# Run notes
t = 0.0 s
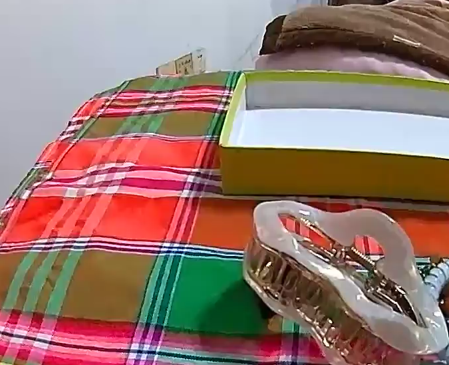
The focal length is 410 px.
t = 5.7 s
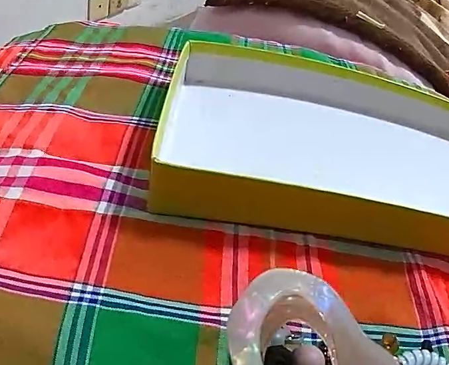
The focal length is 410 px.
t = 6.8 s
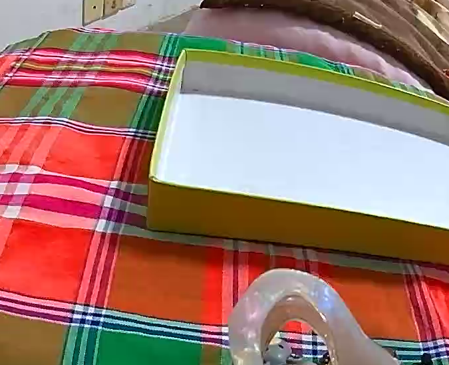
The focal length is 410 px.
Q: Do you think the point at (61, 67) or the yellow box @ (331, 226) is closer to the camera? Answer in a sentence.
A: The yellow box @ (331, 226) is closer to the camera.
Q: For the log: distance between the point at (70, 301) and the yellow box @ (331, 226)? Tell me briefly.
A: Roughly 12.7 cm.
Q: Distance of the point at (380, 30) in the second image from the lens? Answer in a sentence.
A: I'd estimate 49.4 cm.
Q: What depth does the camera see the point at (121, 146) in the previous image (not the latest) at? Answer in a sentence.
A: It's about 24.1 cm away.
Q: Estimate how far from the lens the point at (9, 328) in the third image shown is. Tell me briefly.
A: Roughly 15.0 cm from the viewpoint.
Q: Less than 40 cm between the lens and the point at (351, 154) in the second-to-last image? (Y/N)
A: Y.
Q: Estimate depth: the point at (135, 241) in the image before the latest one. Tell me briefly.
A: Roughly 18.9 cm from the viewpoint.
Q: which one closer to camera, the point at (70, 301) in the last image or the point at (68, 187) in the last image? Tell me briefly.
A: The point at (70, 301) in the last image, it seems.
